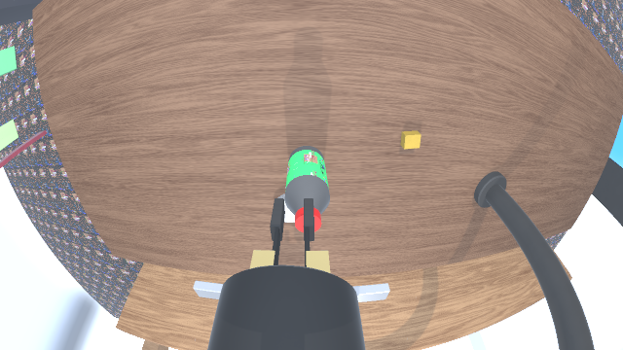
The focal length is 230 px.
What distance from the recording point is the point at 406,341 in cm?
52.8

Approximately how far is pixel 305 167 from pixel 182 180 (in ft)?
0.817

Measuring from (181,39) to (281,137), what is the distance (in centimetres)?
22.1

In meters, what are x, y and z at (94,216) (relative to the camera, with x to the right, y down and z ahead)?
(-0.605, 0.116, 0.444)

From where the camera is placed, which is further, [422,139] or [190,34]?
[422,139]

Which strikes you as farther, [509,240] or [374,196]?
[509,240]

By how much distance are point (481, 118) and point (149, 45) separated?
0.575m

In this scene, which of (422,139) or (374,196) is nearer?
(422,139)

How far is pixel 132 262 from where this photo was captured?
1.927m

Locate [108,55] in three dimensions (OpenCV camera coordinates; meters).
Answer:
(-0.347, -0.204, 0.253)

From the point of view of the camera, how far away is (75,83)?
26.2 centimetres

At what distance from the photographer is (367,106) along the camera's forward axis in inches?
13.10

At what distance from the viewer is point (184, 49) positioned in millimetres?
271

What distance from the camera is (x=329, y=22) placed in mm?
266

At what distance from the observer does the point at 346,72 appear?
30.5 centimetres

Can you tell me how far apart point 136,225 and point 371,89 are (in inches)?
23.39

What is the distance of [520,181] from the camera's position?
0.424 metres
